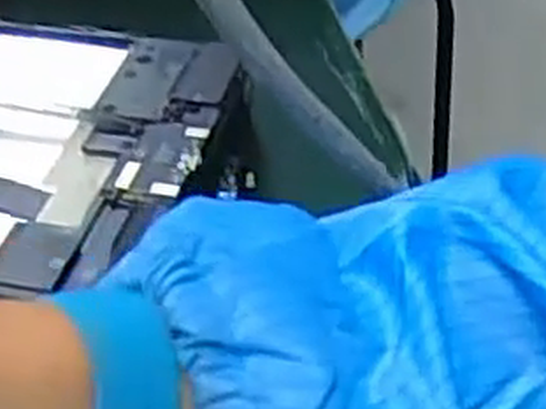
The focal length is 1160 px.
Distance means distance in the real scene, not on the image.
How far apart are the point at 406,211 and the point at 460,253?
16mm

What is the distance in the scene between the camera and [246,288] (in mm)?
236

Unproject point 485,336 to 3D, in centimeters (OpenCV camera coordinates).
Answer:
(4.9, 3.0, 26.9)

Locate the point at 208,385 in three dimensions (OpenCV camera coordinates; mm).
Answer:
(-13, 35, 228)

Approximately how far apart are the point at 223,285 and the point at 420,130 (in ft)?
4.752

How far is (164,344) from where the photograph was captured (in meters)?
0.229

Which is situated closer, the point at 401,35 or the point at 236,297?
the point at 236,297

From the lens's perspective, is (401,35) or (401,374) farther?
(401,35)

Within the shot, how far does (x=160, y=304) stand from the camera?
0.235 metres

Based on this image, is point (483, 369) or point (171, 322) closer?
point (171, 322)

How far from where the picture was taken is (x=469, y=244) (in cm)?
27.0

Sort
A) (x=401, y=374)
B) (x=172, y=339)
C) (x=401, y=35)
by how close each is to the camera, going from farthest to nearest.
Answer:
(x=401, y=35)
(x=401, y=374)
(x=172, y=339)

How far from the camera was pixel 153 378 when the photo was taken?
0.750 feet

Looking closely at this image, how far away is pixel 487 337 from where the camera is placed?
269 millimetres

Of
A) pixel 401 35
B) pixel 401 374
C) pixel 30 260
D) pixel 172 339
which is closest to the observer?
pixel 172 339

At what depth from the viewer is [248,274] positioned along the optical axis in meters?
0.240

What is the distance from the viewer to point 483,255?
0.883 feet

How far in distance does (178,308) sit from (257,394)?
2.4cm

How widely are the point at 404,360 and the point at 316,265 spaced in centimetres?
2.8

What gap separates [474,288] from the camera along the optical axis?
0.270 metres

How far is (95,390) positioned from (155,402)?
0.042 feet

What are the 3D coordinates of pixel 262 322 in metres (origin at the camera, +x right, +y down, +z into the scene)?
(-0.002, 0.023, 0.233)
